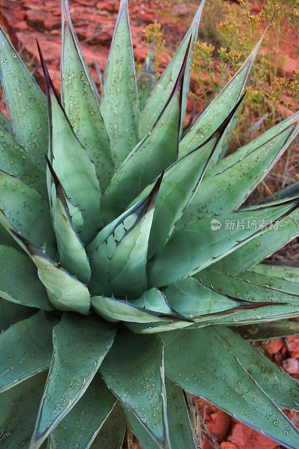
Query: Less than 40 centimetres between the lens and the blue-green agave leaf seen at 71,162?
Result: no
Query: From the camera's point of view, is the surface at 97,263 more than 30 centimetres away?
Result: yes
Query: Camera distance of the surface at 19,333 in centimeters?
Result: 62.4
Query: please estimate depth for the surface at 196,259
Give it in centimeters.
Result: 65.2
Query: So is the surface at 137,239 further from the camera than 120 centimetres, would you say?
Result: no
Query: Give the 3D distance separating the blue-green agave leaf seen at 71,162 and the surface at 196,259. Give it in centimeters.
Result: 19.8
